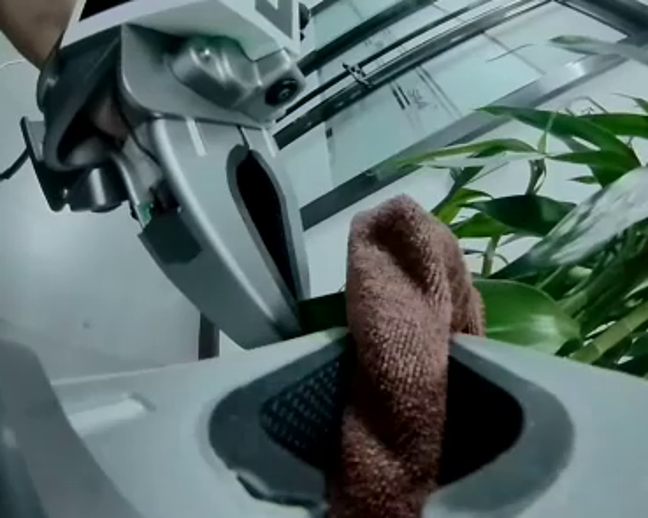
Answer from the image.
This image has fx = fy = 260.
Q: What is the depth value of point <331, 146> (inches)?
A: around 52.5 inches
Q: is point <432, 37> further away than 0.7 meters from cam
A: yes
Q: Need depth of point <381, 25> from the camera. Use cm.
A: around 158.9 centimeters
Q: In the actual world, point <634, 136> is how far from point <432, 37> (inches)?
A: around 58.2 inches
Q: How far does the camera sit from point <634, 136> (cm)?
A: around 17.1 centimeters
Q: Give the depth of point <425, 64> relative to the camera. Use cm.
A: around 114.2 centimeters
